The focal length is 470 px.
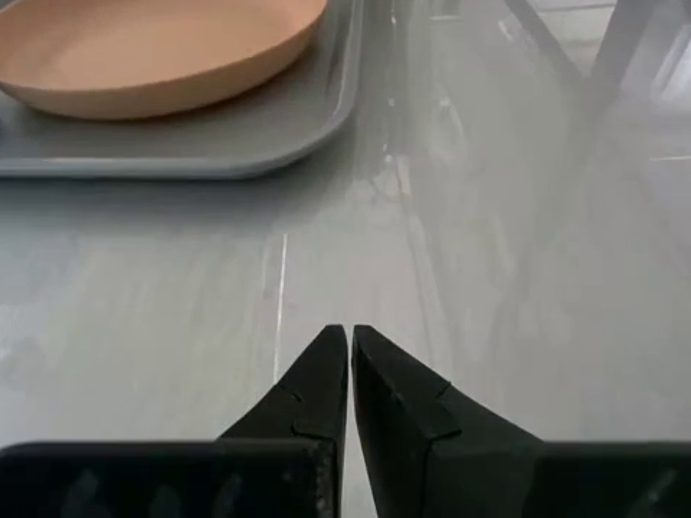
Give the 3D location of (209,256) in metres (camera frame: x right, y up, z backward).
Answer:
(-0.065, 0.001, -0.218)

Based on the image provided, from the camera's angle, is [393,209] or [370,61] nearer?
[393,209]

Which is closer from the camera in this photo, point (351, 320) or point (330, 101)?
point (351, 320)

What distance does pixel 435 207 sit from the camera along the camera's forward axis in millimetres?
239

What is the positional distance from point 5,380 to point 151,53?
0.878ft

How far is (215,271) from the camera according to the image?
8.37 inches

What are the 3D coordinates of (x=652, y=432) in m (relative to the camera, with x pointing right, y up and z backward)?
(0.105, -0.060, -0.168)

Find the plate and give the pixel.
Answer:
[153,52]

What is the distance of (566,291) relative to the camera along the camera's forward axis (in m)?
0.206

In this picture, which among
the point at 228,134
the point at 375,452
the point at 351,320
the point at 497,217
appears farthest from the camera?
the point at 228,134

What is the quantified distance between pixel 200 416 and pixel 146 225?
0.110 meters

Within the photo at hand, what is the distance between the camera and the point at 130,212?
0.238 metres

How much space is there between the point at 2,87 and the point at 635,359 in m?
0.369

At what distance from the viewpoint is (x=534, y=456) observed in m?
0.037

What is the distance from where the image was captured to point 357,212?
0.778 ft

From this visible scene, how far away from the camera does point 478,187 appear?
0.815ft

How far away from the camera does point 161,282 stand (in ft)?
0.682

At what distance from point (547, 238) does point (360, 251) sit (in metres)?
0.088
